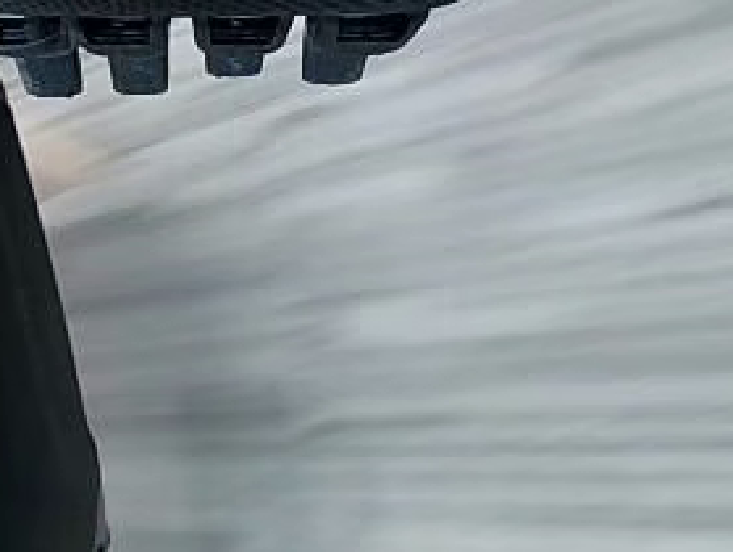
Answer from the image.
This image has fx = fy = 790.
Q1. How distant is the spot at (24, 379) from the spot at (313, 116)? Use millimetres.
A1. Around 689 mm.

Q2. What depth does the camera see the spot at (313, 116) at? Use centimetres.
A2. Around 73.6 cm.

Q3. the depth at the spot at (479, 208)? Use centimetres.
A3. Around 65.8 cm.

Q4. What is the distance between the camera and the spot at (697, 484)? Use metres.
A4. Around 0.579 m.

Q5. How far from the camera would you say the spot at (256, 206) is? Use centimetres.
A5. Around 75.8 cm.

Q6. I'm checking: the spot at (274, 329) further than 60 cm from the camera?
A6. Yes.

